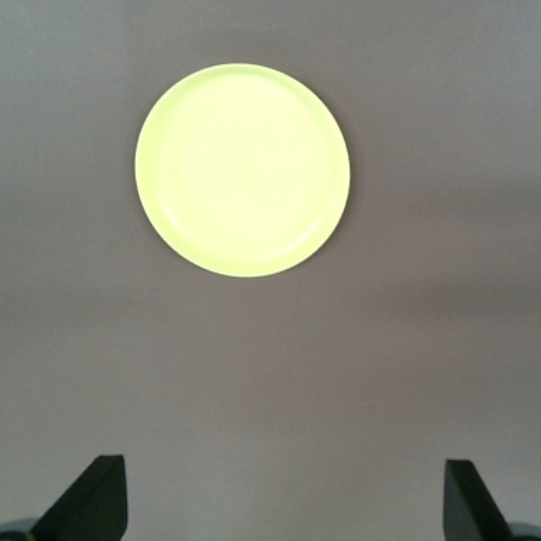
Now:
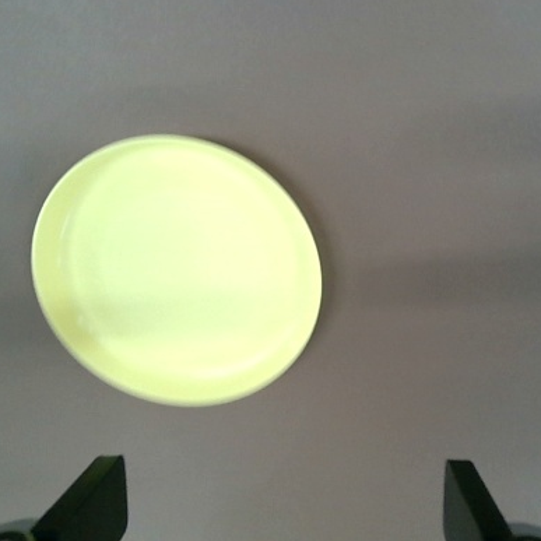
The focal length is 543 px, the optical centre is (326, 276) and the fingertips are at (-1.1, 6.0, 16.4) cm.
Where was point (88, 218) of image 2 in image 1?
[181, 120]
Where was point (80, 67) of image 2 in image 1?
[190, 10]
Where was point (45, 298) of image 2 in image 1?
[139, 177]
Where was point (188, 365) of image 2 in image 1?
[233, 245]
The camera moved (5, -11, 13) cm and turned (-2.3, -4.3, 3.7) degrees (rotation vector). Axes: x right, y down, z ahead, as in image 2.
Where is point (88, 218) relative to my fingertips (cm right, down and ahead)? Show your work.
In image 1: (181, 120)
Lens distortion: small
With the camera's turn undone = (181, 120) rotated by (2.3, 4.3, -3.7) degrees = (212, 108)
Parallax in x = 212 - 88 = 124 px
Pixels from centre = 212 - 326 = -114 px
Depth = (focal length * move right - pixels from centre * move ahead) / parallax = (543 * 5 - (-114) * 13) / 124 = (2715 - (-1482)) / 124 = 4197 / 124 = 33.8 cm
Right of the camera = (x - centre x) * depth / focal length = (88 - 326) * 33.8 / 543 = -14.8 cm
Down from the camera = (y - centre y) * depth / focal length = (218 - 276) * 33.8 / 543 = -3.6 cm
Offset = (right, down, depth) - fingertips = (-14.8, -3.6, 33.8) - (-1.1, 6.0, 16.4) = (-13.7, -9.6, 17.4) cm
Between the fingers? no
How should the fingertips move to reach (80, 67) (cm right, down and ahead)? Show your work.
In image 1: (190, 10)
Lens distortion: small
With the camera's turn undone = (190, 10) rotated by (2.3, 4.3, -3.7) degrees = (213, -5)
Parallax in x = 213 - 80 = 133 px
Pixels from centre = 213 - 326 = -113 px
Depth = (focal length * move right - pixels from centre * move ahead) / parallax = (543 * 5 - (-113) * 13) / 133 = (2715 - (-1469)) / 133 = 4184 / 133 = 31.5 cm
Right of the camera = (x - centre x) * depth / focal length = (80 - 326) * 31.5 / 543 = -14.3 cm
Down from the camera = (y - centre y) * depth / focal length = (67 - 276) * 31.5 / 543 = -12.1 cm
Offset = (right, down, depth) - fingertips = (-14.3, -12.1, 31.5) - (-1.1, 6.0, 16.4) = (-13.2, -18.1, 15.1) cm
Between the fingers? no
